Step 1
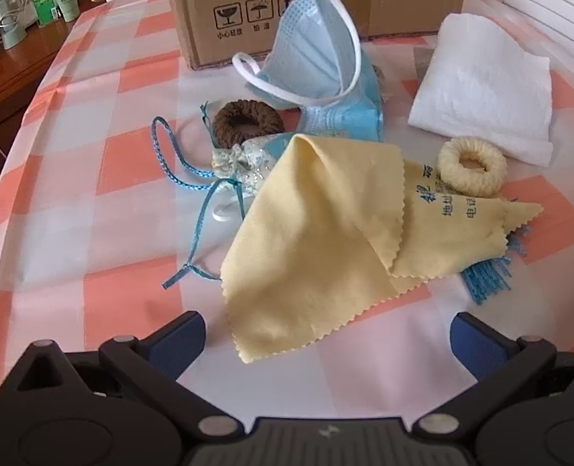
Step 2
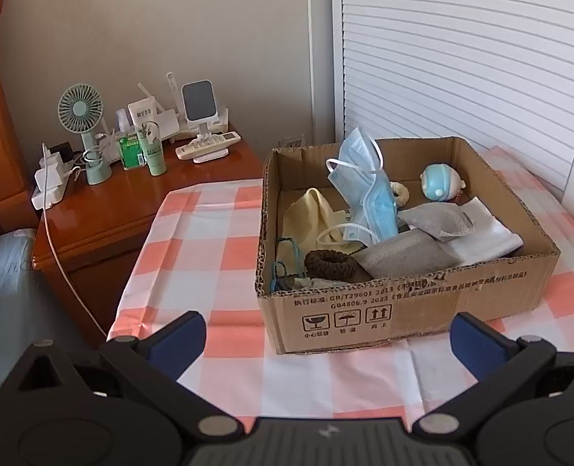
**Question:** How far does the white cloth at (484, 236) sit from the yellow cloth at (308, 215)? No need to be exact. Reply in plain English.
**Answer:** Around 18 cm, point to point.

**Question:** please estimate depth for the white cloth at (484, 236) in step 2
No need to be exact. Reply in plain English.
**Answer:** 34 cm or so.

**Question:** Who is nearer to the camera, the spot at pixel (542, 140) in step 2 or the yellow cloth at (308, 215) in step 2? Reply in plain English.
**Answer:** I'd say the yellow cloth at (308, 215) in step 2.

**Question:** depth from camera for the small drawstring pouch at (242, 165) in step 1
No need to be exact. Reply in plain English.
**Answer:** It's about 19 cm away.

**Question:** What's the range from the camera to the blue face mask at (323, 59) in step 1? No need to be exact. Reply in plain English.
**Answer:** 16 cm from the camera.

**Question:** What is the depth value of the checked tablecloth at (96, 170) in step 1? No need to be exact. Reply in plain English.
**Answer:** 23 cm from the camera.

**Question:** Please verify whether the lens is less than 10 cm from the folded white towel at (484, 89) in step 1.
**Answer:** nope

